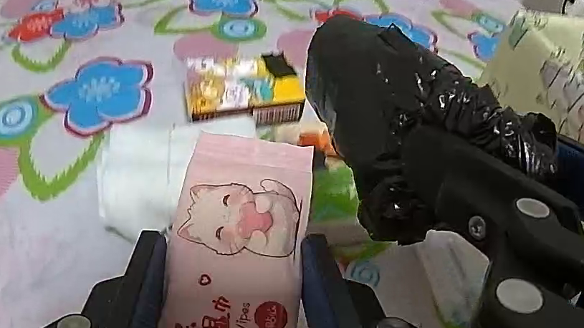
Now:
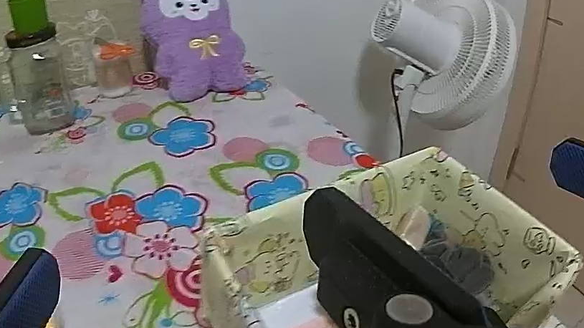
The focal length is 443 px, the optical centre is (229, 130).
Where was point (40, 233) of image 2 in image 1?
[259, 24]
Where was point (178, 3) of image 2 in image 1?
out of view
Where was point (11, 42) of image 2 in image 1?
out of view
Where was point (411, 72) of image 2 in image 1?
[581, 5]
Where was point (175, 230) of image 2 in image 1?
hidden
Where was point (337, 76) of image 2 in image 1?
out of view
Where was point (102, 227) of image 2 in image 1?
hidden
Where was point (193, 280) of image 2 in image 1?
hidden
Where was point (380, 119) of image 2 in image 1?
hidden
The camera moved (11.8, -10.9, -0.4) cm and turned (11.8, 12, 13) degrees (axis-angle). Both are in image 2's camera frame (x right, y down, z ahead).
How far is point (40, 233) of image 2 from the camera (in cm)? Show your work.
In image 1: (259, 24)
Lens distortion: too large to triangulate
Depth by eye ≈ 39.8 cm
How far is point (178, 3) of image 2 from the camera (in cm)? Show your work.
In image 1: out of view, so can't triangulate
Depth by eye ≈ 62.1 cm
